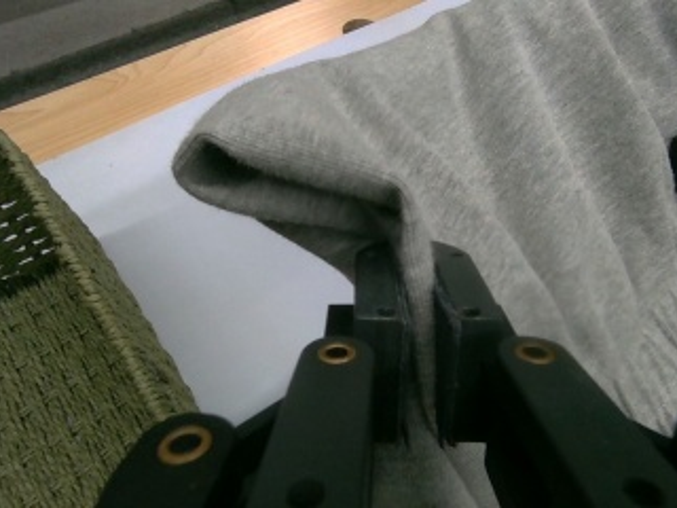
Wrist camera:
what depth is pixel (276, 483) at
1.9 inches
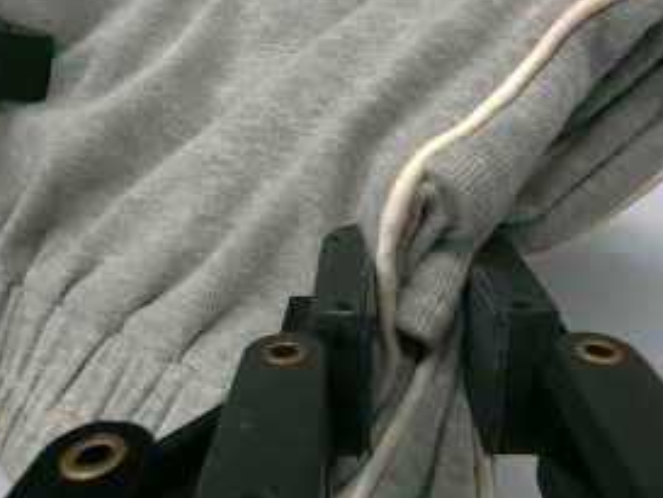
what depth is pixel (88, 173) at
5.8 inches
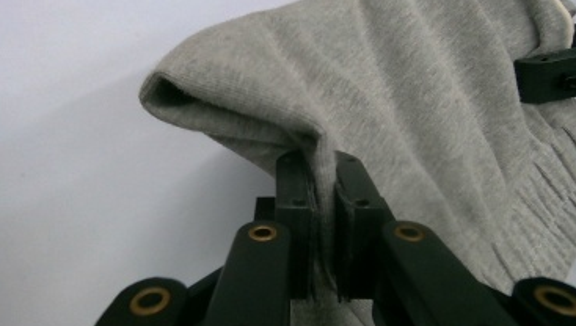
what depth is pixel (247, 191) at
8.1 inches
